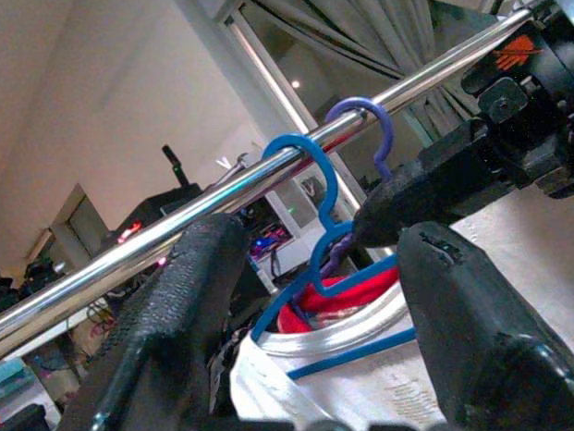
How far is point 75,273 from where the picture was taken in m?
0.218

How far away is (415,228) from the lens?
0.091 meters

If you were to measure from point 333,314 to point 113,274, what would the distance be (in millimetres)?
172

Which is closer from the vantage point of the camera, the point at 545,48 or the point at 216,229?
the point at 216,229

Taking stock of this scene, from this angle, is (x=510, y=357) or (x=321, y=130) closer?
(x=510, y=357)

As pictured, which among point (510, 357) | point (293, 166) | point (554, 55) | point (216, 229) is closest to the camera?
point (510, 357)

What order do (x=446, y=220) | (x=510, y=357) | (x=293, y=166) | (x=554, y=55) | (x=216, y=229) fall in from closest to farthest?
(x=510, y=357) < (x=216, y=229) < (x=554, y=55) < (x=446, y=220) < (x=293, y=166)

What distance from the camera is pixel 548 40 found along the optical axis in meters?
0.142

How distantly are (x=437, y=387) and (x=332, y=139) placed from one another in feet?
0.668

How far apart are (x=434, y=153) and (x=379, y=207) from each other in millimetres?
39

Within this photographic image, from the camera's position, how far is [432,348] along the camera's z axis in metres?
0.081

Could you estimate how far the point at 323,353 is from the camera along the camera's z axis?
288 mm

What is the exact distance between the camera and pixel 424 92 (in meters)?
0.286

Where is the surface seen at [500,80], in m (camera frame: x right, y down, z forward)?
(0.087, -0.055, 0.151)

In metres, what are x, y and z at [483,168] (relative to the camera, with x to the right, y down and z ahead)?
(0.086, -0.021, 0.164)

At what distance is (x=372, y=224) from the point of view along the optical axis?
20.9 centimetres

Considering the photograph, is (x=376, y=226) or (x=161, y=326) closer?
(x=161, y=326)

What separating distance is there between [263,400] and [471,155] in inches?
9.52

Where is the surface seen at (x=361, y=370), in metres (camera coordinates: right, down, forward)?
(0.056, 0.116, 0.281)

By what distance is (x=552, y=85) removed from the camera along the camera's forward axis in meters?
0.141

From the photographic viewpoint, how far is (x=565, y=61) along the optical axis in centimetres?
13.8
